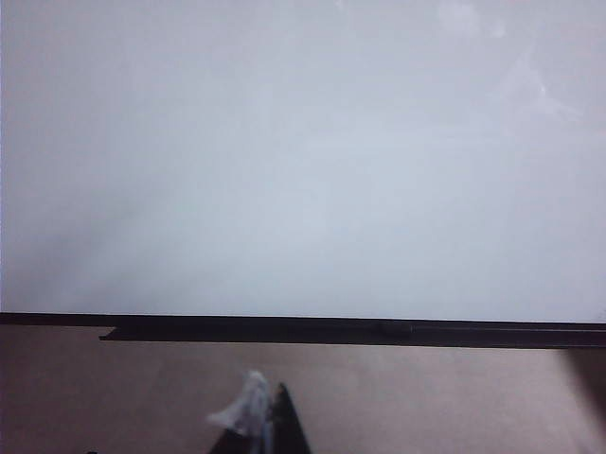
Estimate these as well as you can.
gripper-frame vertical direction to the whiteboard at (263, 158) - Down.
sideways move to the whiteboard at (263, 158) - Left 4 centimeters.
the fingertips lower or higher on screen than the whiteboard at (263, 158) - Lower.
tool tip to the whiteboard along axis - 31 centimeters.
